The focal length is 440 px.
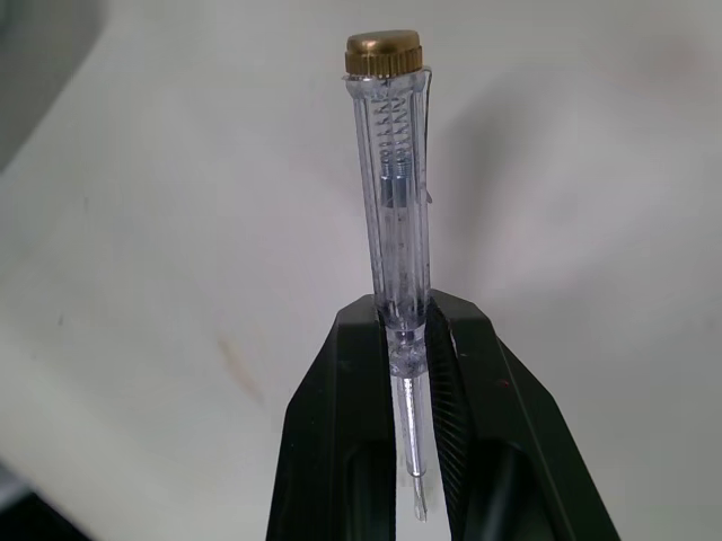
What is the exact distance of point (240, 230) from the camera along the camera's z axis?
0.12 metres

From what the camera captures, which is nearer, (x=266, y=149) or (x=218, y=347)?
(x=266, y=149)

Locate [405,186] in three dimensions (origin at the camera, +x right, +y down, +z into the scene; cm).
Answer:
(0.8, -1.5, 7.9)

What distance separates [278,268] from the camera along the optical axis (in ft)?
0.41

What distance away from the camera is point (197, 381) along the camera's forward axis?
5.52 inches

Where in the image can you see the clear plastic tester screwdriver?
[395,203]

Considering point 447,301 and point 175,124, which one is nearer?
point 447,301

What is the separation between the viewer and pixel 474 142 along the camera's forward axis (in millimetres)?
105

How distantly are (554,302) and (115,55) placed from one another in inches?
5.10

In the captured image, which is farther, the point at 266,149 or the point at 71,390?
the point at 71,390

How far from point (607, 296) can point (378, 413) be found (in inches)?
3.16

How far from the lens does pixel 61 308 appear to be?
13.9cm

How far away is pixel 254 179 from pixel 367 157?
0.162ft

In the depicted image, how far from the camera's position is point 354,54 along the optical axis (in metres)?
0.07

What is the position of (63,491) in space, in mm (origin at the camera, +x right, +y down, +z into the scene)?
(-112, 83, 163)

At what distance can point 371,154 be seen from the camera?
0.08 meters

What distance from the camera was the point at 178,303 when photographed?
0.13 metres

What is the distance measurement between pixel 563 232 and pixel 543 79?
3.7cm
